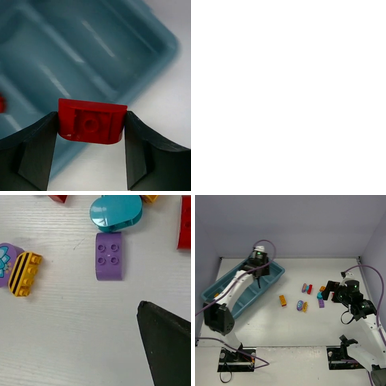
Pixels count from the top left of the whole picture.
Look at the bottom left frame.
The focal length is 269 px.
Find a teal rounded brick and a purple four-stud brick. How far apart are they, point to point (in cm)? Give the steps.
Teal rounded brick: at (115, 210), depth ≈ 32.0 cm
Purple four-stud brick: at (111, 255), depth ≈ 33.0 cm
Offset across the image ≈ 5.4 cm
Depth offset = 33.0 - 32.0 = 1.0 cm
Straight-line distance = √(offset across the image² + depth offset²) = √(5.4² + 1.0²) = 5.5 cm
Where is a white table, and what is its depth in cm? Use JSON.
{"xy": [64, 331], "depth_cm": 36.0}
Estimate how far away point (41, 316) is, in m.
0.373
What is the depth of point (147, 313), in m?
0.132
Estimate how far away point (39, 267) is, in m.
0.380
